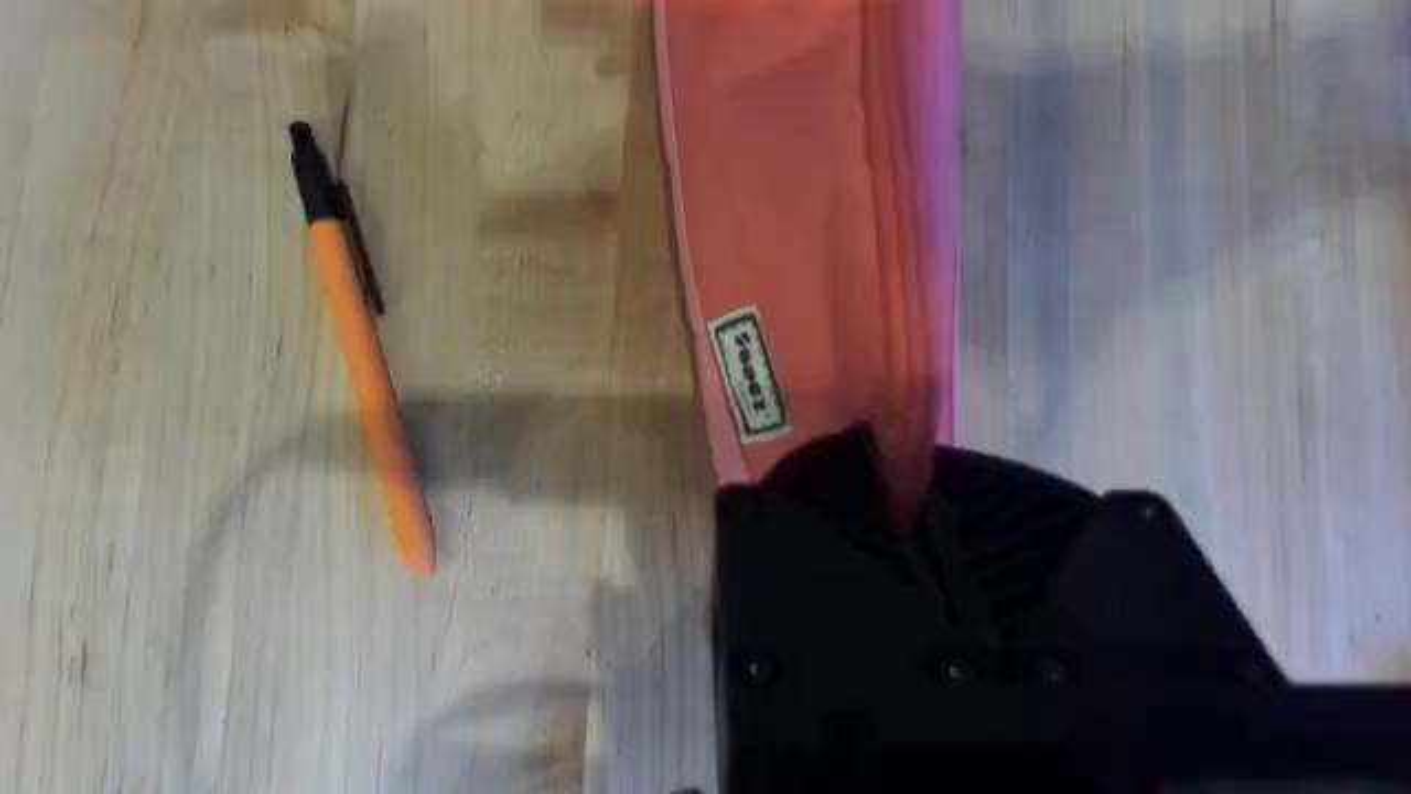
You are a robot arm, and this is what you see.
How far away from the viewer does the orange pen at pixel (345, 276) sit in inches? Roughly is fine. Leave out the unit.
10
